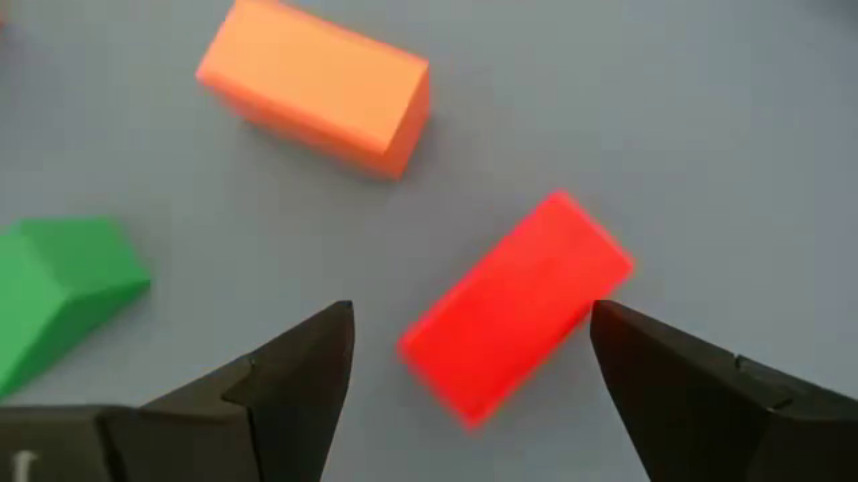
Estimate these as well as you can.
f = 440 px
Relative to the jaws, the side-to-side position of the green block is 4.5 in to the left.
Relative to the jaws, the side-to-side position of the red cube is 0.2 in to the right.
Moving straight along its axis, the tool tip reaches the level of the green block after 0.7 in.
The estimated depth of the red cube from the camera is 4.3 in.
